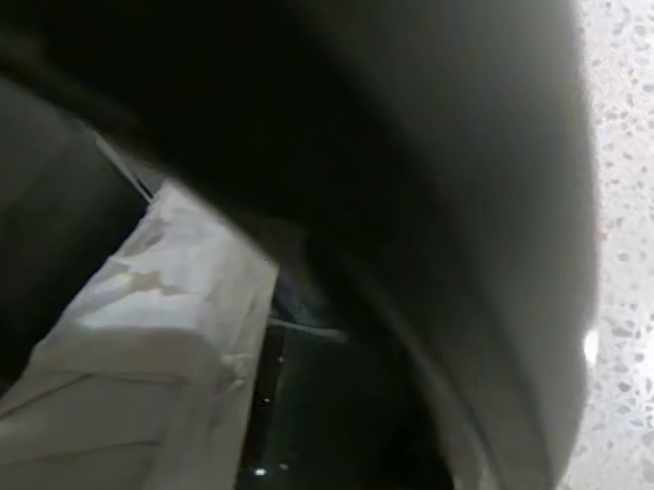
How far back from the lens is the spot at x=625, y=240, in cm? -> Roughly 25.2 cm.
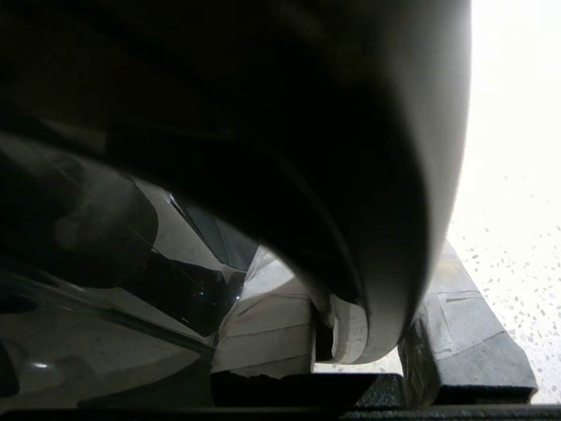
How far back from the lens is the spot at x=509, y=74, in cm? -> Roughly 29.4 cm.
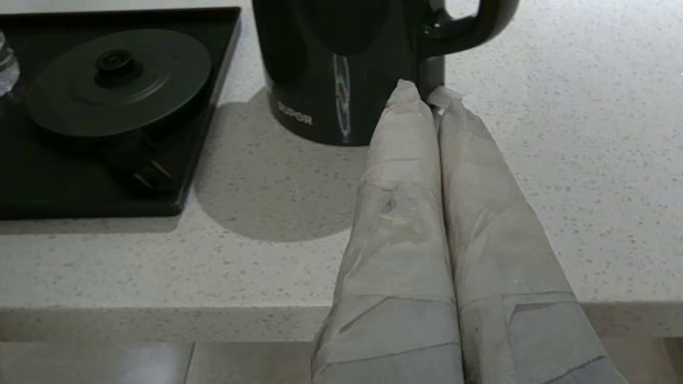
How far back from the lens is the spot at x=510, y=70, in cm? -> Roughly 47.9 cm.
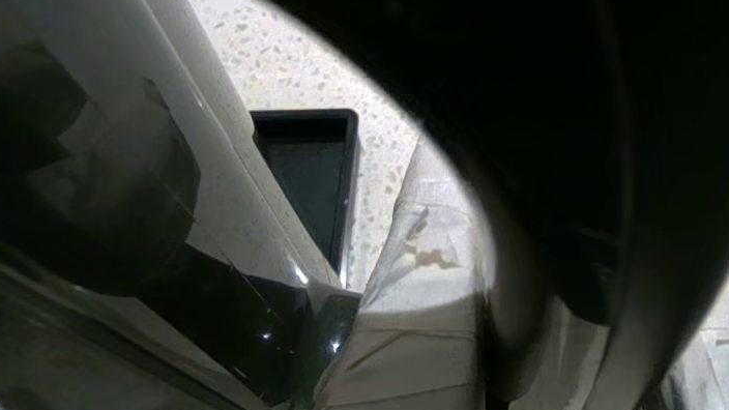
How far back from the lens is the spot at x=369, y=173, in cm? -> Roughly 26.4 cm.
